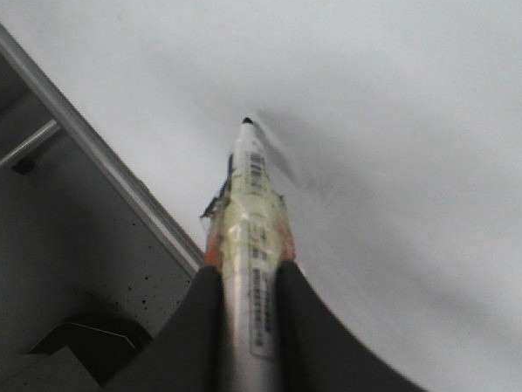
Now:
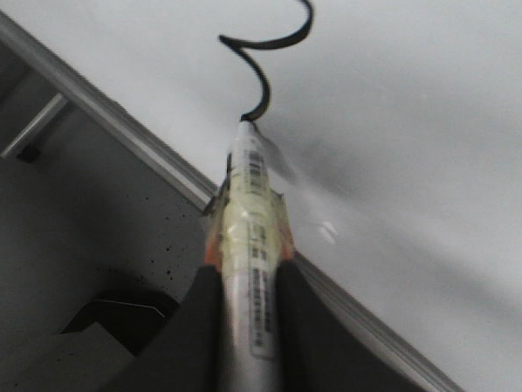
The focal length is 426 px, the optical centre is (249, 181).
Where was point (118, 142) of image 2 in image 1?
[131, 216]
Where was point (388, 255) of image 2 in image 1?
hidden
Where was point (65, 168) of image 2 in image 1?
[55, 186]
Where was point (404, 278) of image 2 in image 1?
hidden
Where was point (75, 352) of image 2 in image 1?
[42, 375]
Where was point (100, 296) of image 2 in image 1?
[73, 319]
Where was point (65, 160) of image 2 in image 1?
[58, 177]
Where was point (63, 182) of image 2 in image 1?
[52, 199]
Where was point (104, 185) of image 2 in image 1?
[92, 207]
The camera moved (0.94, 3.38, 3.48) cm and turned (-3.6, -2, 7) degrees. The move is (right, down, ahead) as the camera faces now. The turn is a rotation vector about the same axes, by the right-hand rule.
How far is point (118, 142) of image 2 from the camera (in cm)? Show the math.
Match in image 1: (131, 216)
Lens distortion: small
Corrected for the turn = (131, 216) rotated by (3.6, 2, -7) degrees = (151, 202)
Disparity in y = 202 - 142 = 60 px
Pixels from centre = 202 - 181 = 21 px
Depth = (focal length * move down - pixels from centre * move ahead) / disparity = (426 * 3.38 - 21 * 3.48) / 60 = (1439.88 - 73.08) / 60 = 1366.8 / 60 = 22.8 cm
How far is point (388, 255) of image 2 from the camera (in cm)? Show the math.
Match in image 1: hidden, so can't triangulate
Estimated depth ~ 16.8 cm
